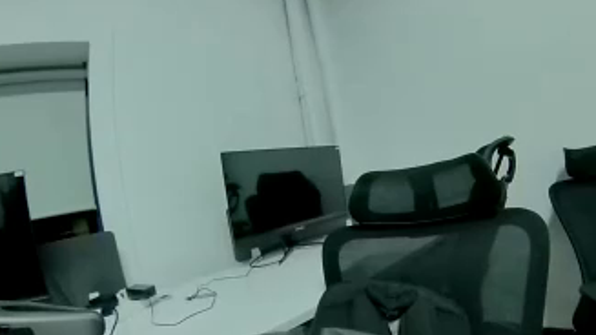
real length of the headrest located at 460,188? 389 mm
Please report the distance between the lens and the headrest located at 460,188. 651 mm
